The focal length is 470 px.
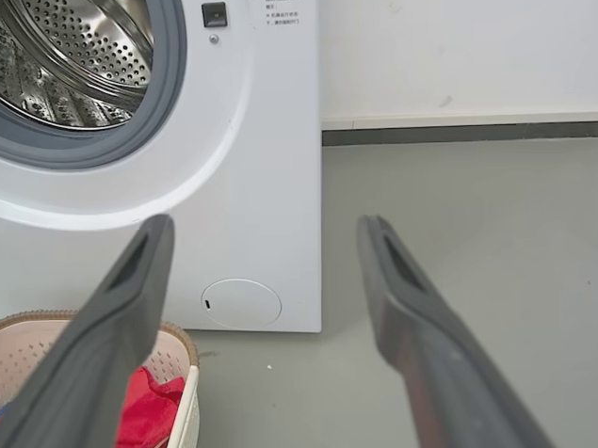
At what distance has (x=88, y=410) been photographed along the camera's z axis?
6.7cm

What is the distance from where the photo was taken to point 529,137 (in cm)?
113.2

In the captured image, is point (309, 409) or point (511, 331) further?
point (511, 331)

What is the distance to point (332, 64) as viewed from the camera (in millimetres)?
1030

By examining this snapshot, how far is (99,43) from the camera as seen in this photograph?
79.4cm

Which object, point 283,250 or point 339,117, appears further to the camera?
point 339,117

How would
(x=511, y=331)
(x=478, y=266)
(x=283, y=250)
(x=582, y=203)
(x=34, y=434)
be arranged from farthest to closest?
(x=582, y=203), (x=478, y=266), (x=511, y=331), (x=283, y=250), (x=34, y=434)

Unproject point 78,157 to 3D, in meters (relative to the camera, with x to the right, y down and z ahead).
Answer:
(-0.260, -0.078, 0.522)

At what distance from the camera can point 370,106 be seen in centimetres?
109.4

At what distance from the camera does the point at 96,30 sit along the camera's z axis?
77.9 centimetres

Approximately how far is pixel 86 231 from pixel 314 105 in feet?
1.094

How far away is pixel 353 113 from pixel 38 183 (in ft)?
2.448

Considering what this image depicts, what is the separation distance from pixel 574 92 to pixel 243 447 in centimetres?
100.6

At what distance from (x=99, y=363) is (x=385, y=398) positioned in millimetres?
627

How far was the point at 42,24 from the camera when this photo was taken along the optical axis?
0.764m

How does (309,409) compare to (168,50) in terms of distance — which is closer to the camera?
(168,50)

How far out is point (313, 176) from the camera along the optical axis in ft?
1.680

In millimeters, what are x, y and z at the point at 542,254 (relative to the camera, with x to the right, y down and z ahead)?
(417, 52, 841)

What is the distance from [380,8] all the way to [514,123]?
0.420 metres

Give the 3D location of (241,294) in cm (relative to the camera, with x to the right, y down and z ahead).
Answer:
(-8.1, 9.6, 64.0)

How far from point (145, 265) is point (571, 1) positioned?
111.8 centimetres

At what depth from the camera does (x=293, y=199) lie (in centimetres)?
53.1

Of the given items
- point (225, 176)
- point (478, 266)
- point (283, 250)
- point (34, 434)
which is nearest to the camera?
point (34, 434)
